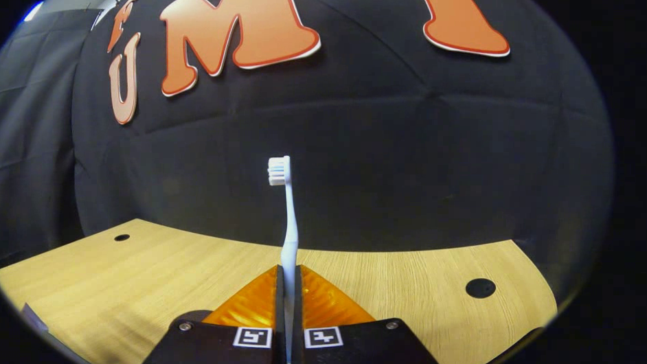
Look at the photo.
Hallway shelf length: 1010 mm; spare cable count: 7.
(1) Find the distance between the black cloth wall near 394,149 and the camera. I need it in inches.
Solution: 12.0
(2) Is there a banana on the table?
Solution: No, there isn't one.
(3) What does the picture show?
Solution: A gripper with orange fingers holds a pale toothbrush upright in front of a wooden table and a black cloth backdrop with large orange letters.
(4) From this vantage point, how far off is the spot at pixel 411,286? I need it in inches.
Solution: 10.7
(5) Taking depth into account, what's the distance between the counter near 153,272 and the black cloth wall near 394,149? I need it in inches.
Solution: 19.5
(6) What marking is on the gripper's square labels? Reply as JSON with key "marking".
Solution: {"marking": "black and white fiducial-style pattern"}
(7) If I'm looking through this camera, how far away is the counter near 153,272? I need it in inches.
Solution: 11.9
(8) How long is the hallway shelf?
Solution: The hallway shelf is 1010 mm long.
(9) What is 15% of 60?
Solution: 15% of 60 is 9.
